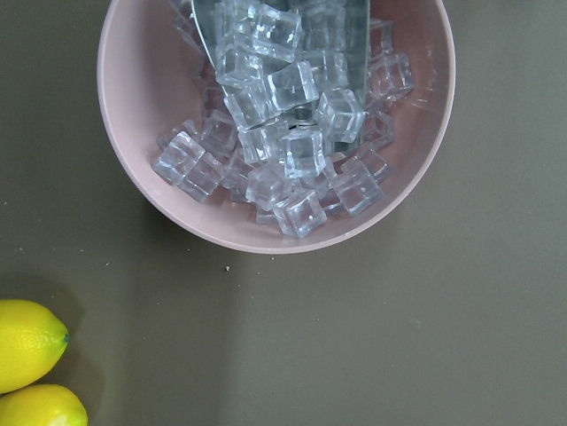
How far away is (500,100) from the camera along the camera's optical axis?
319 mm

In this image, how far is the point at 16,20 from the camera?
325 mm

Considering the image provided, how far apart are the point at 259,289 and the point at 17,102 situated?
9.74 inches

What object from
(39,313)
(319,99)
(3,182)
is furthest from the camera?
(3,182)

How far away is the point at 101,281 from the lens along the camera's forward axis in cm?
33.6

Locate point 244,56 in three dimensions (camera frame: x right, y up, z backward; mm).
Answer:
(-22, 90, -236)

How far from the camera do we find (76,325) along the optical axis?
0.339 metres

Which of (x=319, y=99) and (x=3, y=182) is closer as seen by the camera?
(x=319, y=99)

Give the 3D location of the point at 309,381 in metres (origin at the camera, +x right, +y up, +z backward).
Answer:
(0.021, -0.139, -0.336)

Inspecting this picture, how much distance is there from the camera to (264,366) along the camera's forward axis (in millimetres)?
336

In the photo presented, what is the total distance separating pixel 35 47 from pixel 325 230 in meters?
0.277

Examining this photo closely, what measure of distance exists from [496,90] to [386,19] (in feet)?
0.385

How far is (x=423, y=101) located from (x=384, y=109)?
0.030 m

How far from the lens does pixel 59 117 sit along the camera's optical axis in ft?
1.079

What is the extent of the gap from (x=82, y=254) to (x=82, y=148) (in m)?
0.086

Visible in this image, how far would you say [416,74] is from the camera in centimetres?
26.0

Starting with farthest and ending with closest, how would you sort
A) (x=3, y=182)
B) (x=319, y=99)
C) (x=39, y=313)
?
1. (x=3, y=182)
2. (x=39, y=313)
3. (x=319, y=99)

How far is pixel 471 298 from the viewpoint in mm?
328

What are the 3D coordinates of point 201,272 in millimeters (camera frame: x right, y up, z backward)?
(-67, -50, -334)

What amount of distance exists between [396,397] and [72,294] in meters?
0.280

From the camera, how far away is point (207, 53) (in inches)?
9.38

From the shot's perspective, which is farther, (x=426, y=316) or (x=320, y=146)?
(x=426, y=316)
